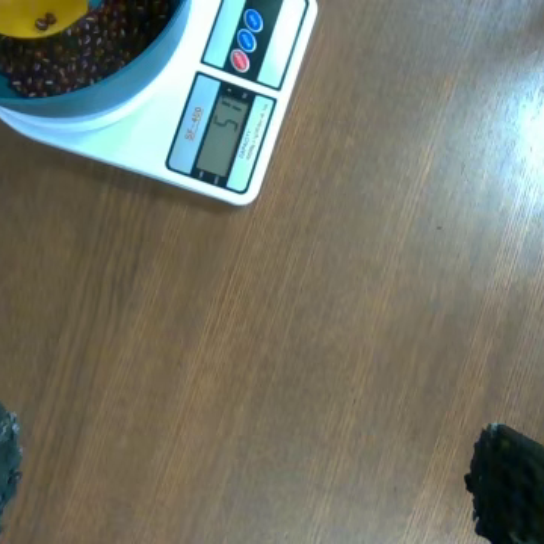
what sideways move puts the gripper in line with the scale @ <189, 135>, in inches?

left by 1.6

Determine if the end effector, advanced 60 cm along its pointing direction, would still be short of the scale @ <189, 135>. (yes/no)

No.

